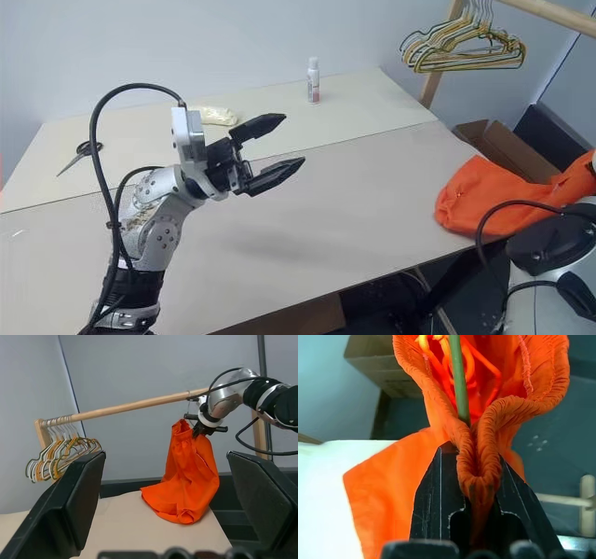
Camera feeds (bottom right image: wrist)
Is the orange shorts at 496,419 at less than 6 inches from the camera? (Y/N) Y.
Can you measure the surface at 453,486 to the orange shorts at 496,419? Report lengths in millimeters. 26 millimeters.
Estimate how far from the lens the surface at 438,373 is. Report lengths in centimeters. 12.6 centimeters.
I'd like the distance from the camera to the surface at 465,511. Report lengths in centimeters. 5.8 centimeters.
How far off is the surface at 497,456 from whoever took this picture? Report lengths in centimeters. 6.8 centimeters.
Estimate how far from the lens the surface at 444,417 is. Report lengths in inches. 3.2 inches.
